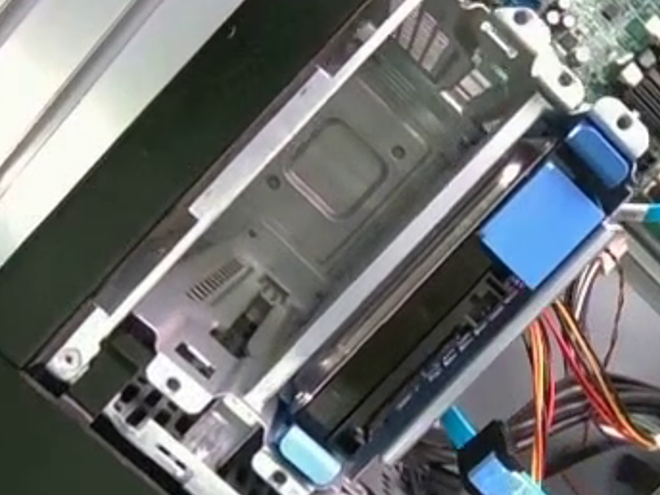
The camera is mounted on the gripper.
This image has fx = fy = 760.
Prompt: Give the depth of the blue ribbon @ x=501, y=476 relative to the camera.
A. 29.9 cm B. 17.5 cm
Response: B

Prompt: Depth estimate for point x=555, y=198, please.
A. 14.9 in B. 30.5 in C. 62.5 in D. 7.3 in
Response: D

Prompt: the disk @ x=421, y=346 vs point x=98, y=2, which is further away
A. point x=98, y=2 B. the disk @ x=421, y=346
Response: A

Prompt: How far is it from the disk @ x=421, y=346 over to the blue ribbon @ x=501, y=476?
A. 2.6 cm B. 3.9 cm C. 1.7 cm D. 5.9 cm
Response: B

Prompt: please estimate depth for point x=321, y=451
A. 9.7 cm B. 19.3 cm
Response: B

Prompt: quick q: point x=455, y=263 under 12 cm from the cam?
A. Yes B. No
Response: B

